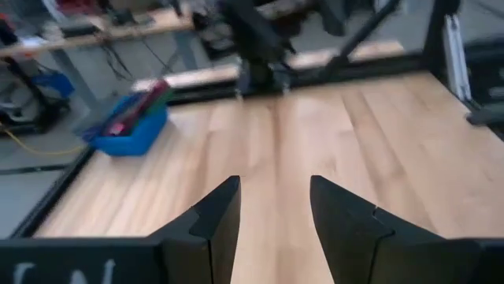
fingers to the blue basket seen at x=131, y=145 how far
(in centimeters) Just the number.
45.0
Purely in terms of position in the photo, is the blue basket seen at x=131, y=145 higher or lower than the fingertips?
higher
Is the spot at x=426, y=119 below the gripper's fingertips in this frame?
no
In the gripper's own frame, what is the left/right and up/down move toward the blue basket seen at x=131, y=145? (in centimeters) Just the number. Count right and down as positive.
(-24.6, 11.3)
